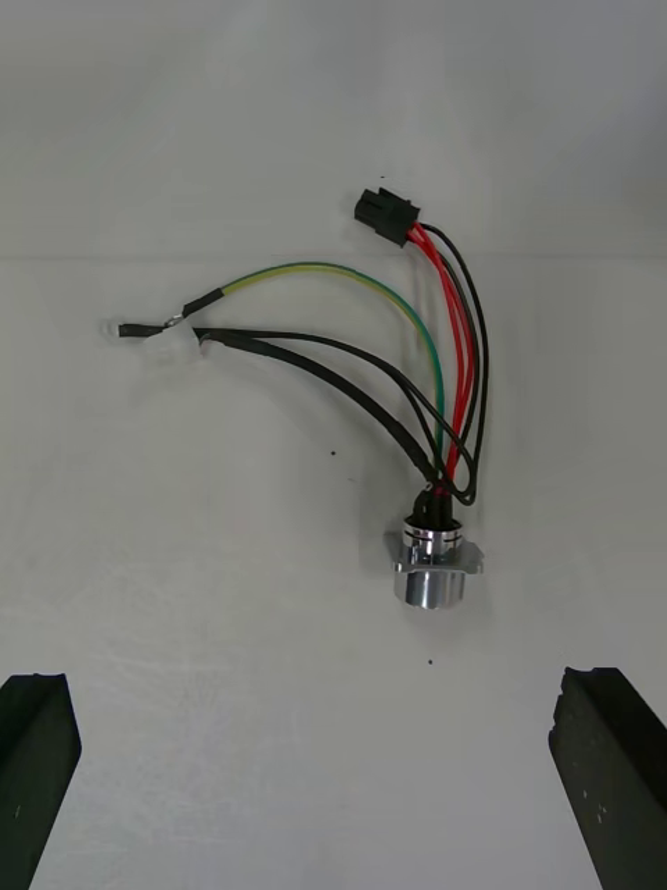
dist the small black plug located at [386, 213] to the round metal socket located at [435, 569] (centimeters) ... 14.3
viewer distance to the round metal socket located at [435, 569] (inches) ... 7.6
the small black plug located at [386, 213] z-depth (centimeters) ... 22.3
